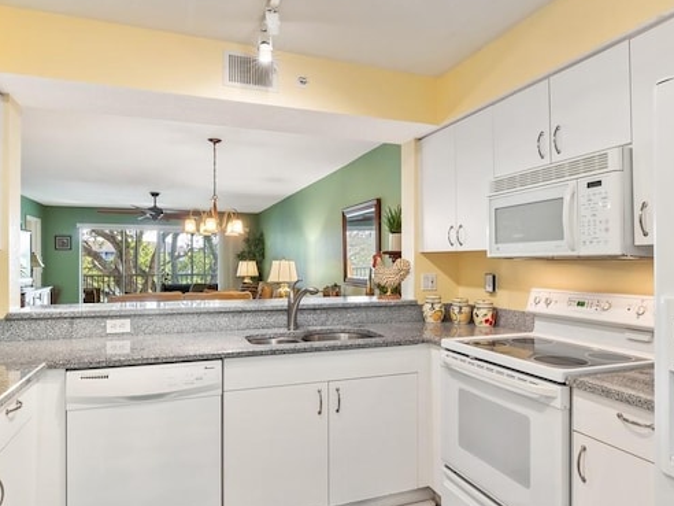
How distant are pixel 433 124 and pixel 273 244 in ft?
20.7

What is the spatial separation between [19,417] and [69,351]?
42 cm

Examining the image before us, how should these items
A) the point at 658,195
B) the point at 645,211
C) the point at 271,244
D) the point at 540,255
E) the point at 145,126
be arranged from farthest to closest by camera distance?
the point at 271,244
the point at 145,126
the point at 540,255
the point at 645,211
the point at 658,195

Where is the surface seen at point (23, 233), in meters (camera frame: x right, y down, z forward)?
(-4.80, -0.29, 7.24)

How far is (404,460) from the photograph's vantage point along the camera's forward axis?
2.31 metres

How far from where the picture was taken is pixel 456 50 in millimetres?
2358

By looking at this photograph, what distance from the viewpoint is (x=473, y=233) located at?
2.45 metres

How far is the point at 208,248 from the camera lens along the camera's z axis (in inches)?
398

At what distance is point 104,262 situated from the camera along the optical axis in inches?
371

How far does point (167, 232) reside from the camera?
978cm

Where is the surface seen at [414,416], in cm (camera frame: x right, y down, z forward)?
(39, 83, 233)

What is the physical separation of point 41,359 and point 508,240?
6.58 feet

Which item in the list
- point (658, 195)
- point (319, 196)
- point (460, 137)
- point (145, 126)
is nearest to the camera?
point (658, 195)

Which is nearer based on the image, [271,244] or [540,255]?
[540,255]

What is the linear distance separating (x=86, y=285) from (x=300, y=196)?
5152 mm

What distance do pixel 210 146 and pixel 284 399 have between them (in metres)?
3.08

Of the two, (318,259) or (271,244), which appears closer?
(318,259)

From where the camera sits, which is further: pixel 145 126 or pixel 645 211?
pixel 145 126

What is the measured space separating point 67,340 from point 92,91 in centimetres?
119

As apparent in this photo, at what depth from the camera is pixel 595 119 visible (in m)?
1.78

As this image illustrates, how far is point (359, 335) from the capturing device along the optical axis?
2.65m

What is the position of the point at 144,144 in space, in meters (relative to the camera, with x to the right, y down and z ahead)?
(-1.81, -1.02, 4.42)

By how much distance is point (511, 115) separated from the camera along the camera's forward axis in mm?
2195
